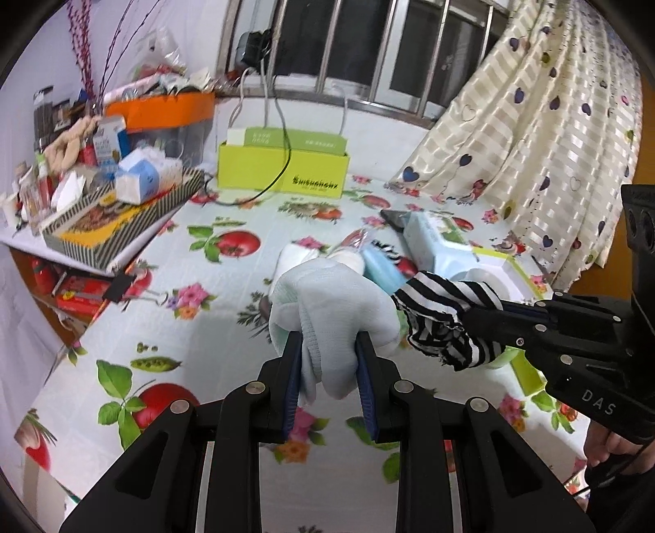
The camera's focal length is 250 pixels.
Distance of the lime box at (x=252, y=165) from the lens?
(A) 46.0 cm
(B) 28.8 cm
A

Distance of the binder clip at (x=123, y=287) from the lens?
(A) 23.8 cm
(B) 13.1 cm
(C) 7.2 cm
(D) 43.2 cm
A

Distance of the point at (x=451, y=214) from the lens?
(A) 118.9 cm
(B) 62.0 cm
B

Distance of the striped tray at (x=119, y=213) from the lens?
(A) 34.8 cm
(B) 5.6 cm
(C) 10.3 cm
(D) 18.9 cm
A

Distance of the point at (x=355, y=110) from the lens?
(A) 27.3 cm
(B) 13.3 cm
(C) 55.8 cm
C

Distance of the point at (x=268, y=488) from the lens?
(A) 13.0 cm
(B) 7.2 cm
A

